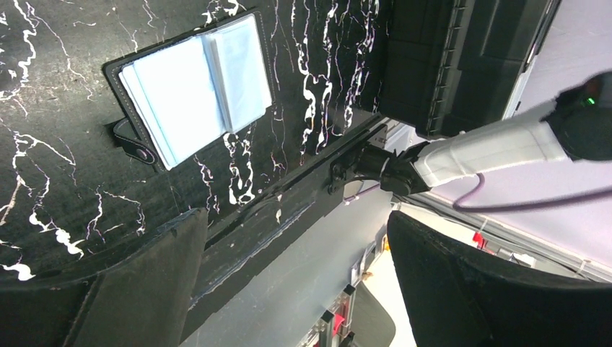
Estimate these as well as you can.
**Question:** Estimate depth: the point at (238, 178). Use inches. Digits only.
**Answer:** 14.9

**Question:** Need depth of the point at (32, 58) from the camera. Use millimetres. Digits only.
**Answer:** 190

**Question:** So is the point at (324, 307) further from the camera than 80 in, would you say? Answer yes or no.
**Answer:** No

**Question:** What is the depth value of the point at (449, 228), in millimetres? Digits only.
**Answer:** 862

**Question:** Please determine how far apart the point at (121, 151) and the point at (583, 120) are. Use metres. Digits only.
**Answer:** 0.436

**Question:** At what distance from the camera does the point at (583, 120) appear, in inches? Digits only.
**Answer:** 12.2

